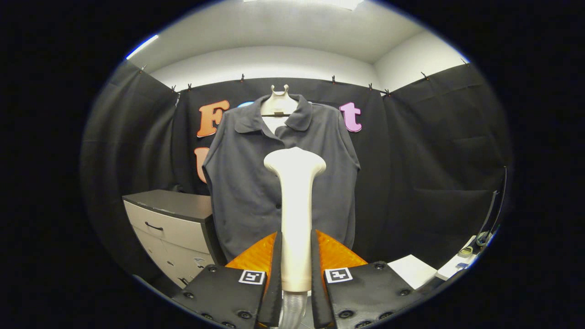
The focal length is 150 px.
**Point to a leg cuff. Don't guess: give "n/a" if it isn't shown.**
n/a

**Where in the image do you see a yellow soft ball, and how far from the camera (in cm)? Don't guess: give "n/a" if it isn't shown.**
n/a

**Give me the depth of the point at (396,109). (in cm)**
~106.0 cm

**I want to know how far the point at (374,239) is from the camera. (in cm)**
~111.1 cm

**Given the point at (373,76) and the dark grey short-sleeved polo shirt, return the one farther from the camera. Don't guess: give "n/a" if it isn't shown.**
the point at (373,76)

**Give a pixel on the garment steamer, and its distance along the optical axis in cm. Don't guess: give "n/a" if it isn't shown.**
(296,214), 14.4 cm

